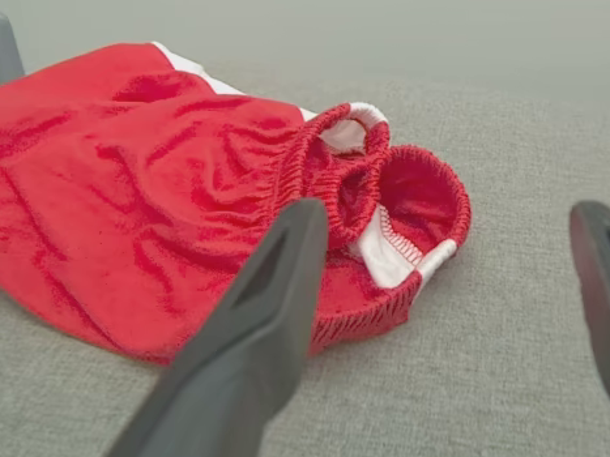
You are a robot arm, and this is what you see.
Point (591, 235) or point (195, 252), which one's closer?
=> point (591, 235)
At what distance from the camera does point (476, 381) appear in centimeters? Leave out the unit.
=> 22.3
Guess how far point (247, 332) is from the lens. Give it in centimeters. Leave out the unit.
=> 8.3
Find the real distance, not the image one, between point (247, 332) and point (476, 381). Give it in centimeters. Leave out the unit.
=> 16.0
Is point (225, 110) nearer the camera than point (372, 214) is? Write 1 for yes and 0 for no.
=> 0
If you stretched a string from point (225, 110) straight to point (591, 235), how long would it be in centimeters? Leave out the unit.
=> 26.1
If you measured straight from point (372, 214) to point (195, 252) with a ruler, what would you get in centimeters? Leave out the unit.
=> 6.8
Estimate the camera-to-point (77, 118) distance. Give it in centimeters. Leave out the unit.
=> 34.0
